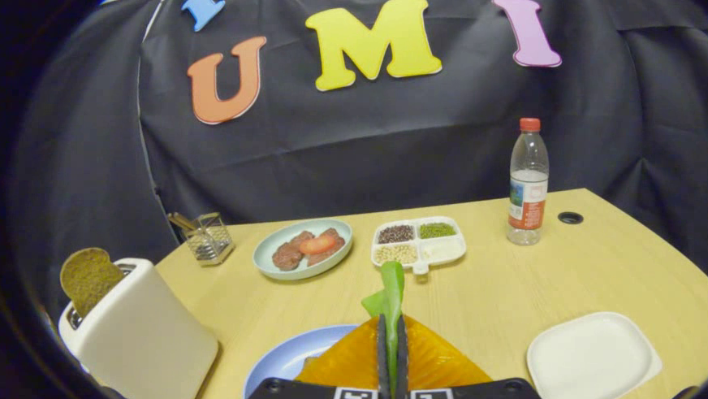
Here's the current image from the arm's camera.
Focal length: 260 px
### What's the depth to the wooden table at pixel x=493, y=289, in m?
Estimated at 0.29 m.

### whats closer to the camera the spot at x=409, y=219 or the light blue plate at pixel x=282, y=367
Should be the light blue plate at pixel x=282, y=367.

### depth from camera for the spot at x=321, y=276
[m]
About 0.42 m from the camera.

### The spot at x=298, y=288 — depth, in m?
Its depth is about 0.40 m.

### Would you say the spot at x=280, y=345 or the spot at x=342, y=301 is farther from the camera?
The spot at x=342, y=301 sits farther back.

### Estimate the camera's range to the spot at x=249, y=271. [m]
The spot at x=249, y=271 sits about 0.47 m away.

### So how far is the spot at x=280, y=345 from the light blue plate at pixel x=282, y=367, in m?
My estimate is 0.03 m.

### How much is the distance from the spot at x=321, y=276 to the wooden table at pixel x=493, y=289, in m?
They're about 0.27 m apart.

